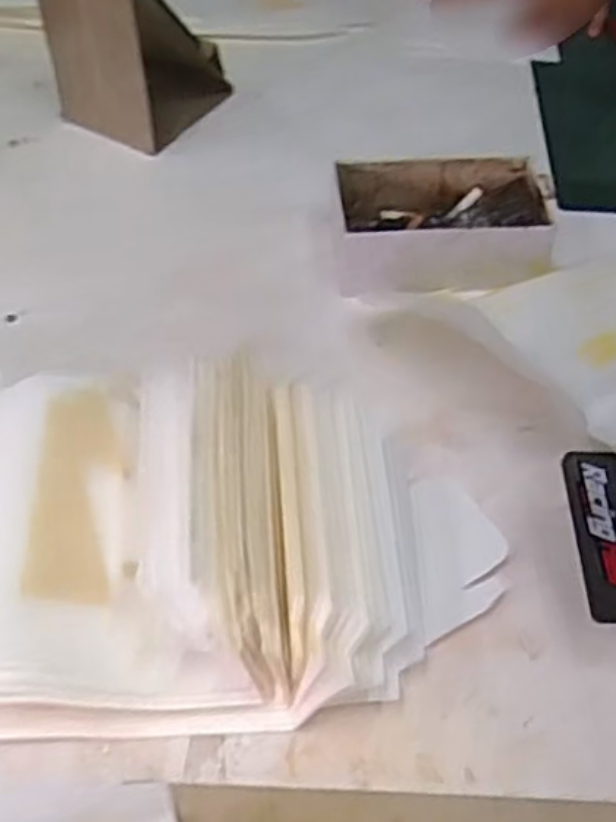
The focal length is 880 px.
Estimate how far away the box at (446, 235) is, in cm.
67.1
